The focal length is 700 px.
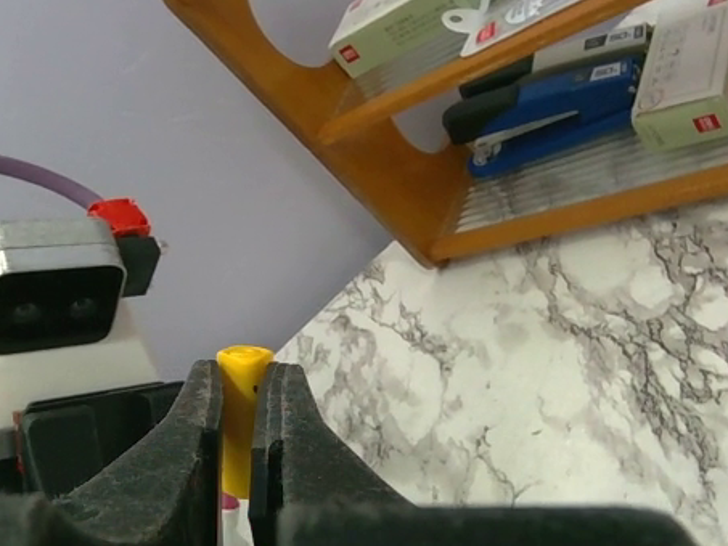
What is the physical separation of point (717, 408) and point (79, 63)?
0.503 m

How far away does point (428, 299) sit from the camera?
0.569m

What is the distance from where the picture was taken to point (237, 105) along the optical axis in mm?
602

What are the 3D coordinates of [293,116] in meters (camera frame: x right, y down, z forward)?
(-0.050, -0.108, 0.482)

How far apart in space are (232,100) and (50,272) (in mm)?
426

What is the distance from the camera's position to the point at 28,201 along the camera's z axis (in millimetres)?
573

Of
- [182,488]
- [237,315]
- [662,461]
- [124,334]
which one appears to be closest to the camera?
[182,488]

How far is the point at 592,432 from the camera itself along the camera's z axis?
0.401m

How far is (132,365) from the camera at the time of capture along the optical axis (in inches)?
9.25

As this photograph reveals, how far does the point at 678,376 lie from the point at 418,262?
22.7cm

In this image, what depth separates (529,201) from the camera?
1.796 feet

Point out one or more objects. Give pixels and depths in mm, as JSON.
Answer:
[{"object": "blue stapler", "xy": [547, 110], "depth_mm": 542}]

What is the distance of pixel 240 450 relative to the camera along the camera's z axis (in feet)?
0.396

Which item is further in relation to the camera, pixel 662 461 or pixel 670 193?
pixel 670 193

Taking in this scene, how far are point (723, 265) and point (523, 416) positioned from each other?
142 mm

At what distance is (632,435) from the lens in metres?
0.384

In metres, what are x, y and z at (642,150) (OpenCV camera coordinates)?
(0.186, -0.083, 0.497)

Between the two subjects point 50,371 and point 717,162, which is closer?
point 50,371
